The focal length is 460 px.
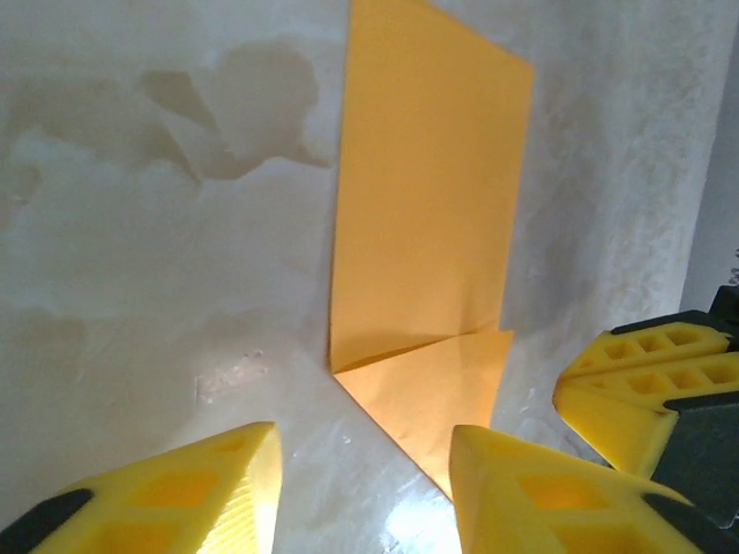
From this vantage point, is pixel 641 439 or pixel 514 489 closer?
pixel 514 489

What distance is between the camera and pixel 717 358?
6.31 inches

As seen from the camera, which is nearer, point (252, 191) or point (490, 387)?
point (252, 191)

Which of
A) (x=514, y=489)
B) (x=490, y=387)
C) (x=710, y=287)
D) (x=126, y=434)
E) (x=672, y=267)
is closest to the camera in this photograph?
(x=514, y=489)

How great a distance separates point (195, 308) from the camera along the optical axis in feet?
0.309

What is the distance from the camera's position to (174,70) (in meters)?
0.082

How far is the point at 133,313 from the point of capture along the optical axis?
85 millimetres

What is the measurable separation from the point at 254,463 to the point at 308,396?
0.162 feet

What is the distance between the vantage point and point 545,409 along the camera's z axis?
265 mm

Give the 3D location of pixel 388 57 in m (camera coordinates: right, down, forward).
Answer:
(0.007, -0.059, 0.119)

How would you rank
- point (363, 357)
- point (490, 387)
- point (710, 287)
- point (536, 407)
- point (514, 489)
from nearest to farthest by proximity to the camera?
point (514, 489) → point (363, 357) → point (490, 387) → point (536, 407) → point (710, 287)

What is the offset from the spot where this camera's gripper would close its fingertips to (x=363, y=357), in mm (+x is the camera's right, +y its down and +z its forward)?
(0, -12, 42)

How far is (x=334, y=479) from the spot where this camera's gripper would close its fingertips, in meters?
0.052

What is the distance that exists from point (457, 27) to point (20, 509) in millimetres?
159

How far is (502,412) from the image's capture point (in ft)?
0.723

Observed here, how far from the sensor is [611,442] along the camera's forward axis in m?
0.161

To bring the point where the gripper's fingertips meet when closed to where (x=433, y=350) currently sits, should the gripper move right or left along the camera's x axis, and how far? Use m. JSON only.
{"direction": "right", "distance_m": 0.025}

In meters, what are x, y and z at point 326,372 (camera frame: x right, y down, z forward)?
(-0.010, 0.025, 0.126)

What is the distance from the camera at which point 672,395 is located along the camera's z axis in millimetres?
151

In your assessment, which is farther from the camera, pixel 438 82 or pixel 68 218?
pixel 438 82

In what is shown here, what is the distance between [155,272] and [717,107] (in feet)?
1.993

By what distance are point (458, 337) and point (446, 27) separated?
106mm

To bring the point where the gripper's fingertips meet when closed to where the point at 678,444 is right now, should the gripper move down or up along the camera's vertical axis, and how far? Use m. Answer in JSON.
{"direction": "down", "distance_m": 0.020}

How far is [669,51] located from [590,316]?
0.192 meters

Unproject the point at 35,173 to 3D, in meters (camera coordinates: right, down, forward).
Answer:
(-0.051, -0.017, 0.070)

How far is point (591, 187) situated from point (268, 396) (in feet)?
0.718

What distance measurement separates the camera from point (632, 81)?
26.4 centimetres
